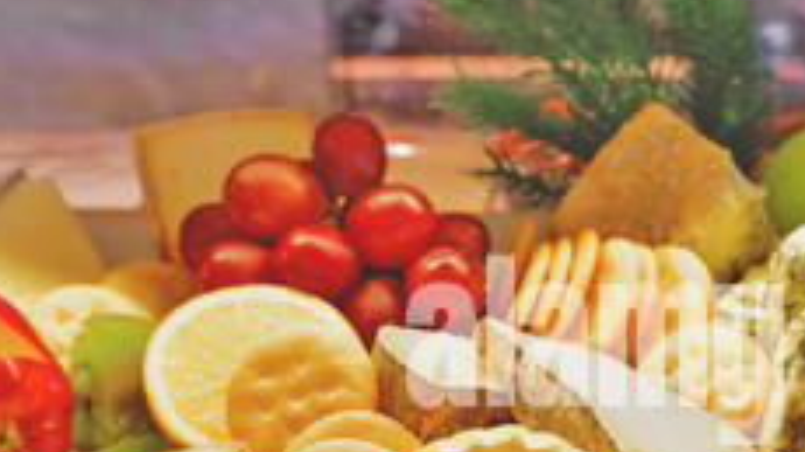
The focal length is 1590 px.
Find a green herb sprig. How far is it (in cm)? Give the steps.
Location: (610, 61)
Opposite edges: (453, 82), (761, 61)
Size in pixels = sqrt((761 - 453)^2 + (82 - 61)^2) = 309 px
Actual size: about 11.4 cm
Depth = focal length * actual size / size in pixels = 1590 * 11.4 / 309 = 58.7 cm
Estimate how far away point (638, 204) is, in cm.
55.3
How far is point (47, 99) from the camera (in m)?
0.674
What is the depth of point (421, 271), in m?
0.511
